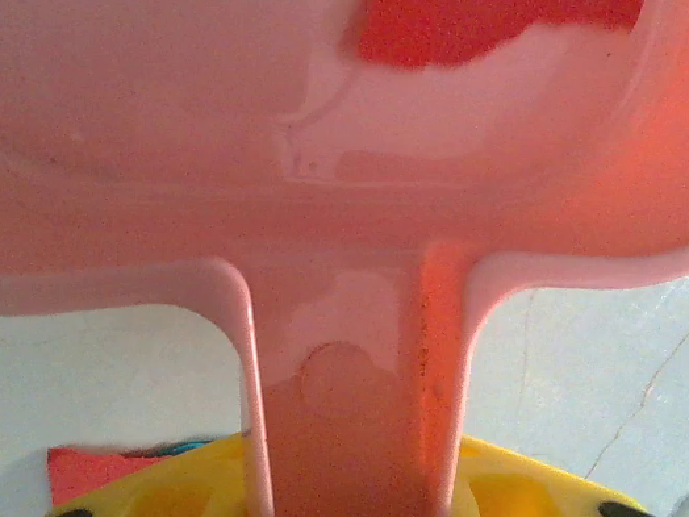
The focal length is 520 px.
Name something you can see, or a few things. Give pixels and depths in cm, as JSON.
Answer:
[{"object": "pink dustpan", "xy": [112, 142], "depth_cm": 8.2}]

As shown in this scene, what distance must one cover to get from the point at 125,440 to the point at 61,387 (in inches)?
0.78

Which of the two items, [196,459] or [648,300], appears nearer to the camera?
[196,459]

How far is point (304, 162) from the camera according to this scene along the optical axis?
0.287ft

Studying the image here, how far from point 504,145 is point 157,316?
7.4 cm

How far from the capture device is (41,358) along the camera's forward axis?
9.9cm

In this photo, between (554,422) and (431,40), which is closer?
(431,40)

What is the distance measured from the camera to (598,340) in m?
0.150

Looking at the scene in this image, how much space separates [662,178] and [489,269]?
38 mm

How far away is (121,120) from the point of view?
0.081 meters

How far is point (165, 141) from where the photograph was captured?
0.083 metres

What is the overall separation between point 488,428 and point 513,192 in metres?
0.091

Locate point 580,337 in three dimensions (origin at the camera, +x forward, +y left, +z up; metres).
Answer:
(0.147, -0.067, -0.022)

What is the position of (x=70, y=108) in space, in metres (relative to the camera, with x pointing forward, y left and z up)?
(0.079, 0.043, 0.023)

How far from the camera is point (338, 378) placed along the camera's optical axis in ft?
0.196

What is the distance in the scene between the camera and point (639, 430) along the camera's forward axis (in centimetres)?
17.9

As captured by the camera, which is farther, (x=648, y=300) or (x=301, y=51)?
(x=648, y=300)

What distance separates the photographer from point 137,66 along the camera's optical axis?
80 millimetres
